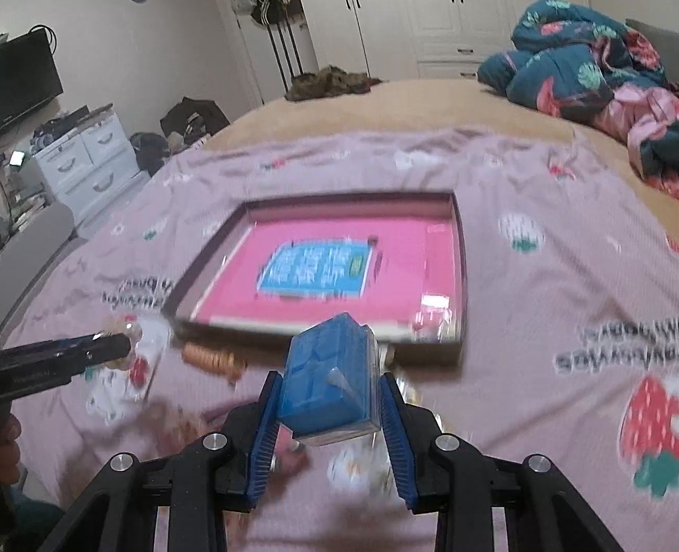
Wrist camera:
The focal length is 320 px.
The blue box at x=328, y=381 appears at a camera distance of 3.9 in.
The distance between the lens and the point at x=314, y=206 is 17.3 in.
When the point at x=519, y=315 and the point at x=312, y=33 are compared by camera distance, the farther is the point at x=312, y=33.
Relative to the point at x=207, y=522, the point at x=236, y=273 is further back by 13.7 in.
